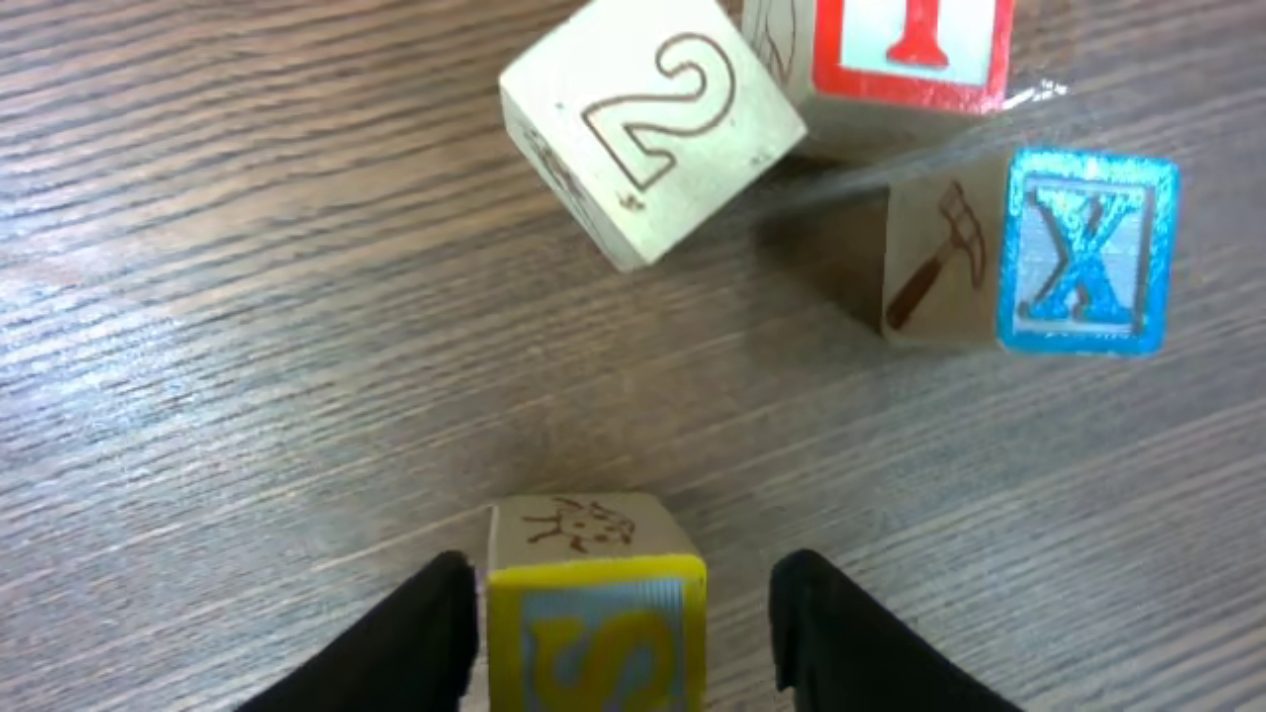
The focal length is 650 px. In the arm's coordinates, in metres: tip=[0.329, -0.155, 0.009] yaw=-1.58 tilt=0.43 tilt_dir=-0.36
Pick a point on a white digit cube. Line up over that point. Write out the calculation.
White digit cube: at (653, 121)
Spot straight below the gripper: (630, 585)
Gap right in the image ≈ 0.001 m
Gap up in the image ≈ 0.064 m
Image right, in the arm's axes = (cos(yaw), sin(yaw)) = (cos(-1.58), sin(-1.58)) = (-0.009, -1.000)
Image up, in the arm's axes = (-sin(yaw), cos(yaw)) = (1.000, -0.009)
Move = gap right × image right + gap up × image up = 0.001 × (-0.009, -1.000) + 0.064 × (1.000, -0.009) = (0.064, -0.002) m
Goal = tip + move = (0.329, -0.155) + (0.064, -0.002) = (0.393, -0.157) m
Distance to move = √(0.064² + (-0.002)²) = 0.064 m
Already lined up (within 0.02 m)? 0.064 ≥ 0.02, so no
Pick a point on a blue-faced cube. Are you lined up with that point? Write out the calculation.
Blue-faced cube: at (1031, 234)
Spot straight below the gripper: (630, 585)
Gap right in the image ≈ 0.058 m
Gap up in the image ≈ 0.052 m
Image right, in the arm's axes = (cos(yaw), sin(yaw)) = (cos(-1.58), sin(-1.58)) = (-0.009, -1.000)
Image up, in the arm's axes = (-sin(yaw), cos(yaw)) = (1.000, -0.009)
Move = gap right × image right + gap up × image up = 0.058 × (-0.009, -1.000) + 0.052 × (1.000, -0.009) = (0.051, -0.058) m
Goal = tip + move = (0.329, -0.155) + (0.051, -0.058) = (0.380, -0.213) m
Distance to move = √(0.051² + (-0.058)²) = 0.077 m
Lined up (within 0.02 m)? 0.077 ≥ 0.02, so no
